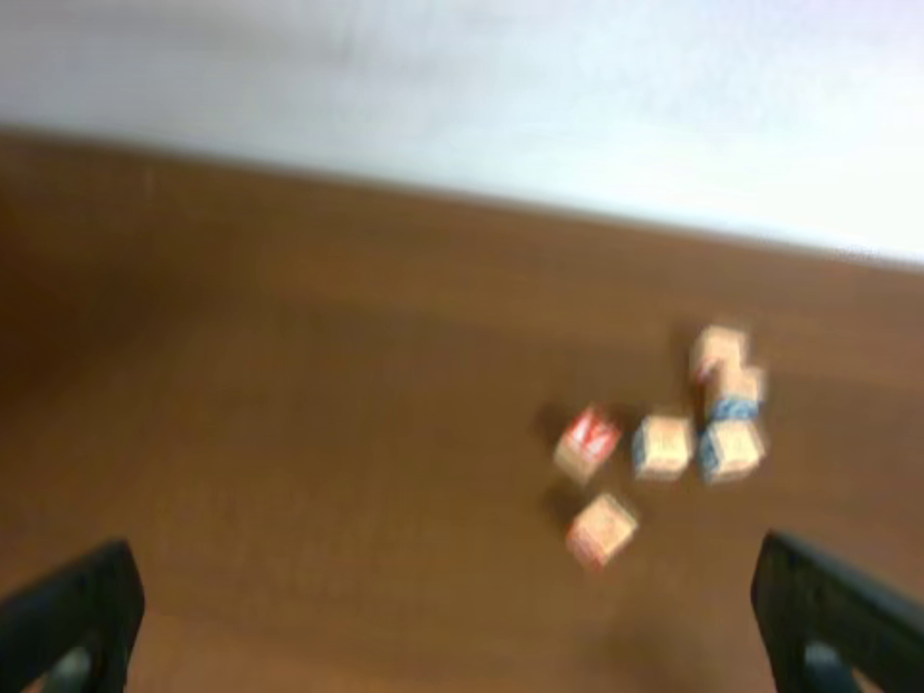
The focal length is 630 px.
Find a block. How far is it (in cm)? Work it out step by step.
Pixel: (667, 432)
Edges: (664, 416), (664, 478)
Apparent size = 478 - 416 = 62 px
Actual size ~ 4.8 cm
Distance = focal length * actual size / apparent size = 630 * 4.8 / 62 = 48.8 cm
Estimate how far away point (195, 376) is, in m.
0.491
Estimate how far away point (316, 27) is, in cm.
51.2
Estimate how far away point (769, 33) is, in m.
0.459
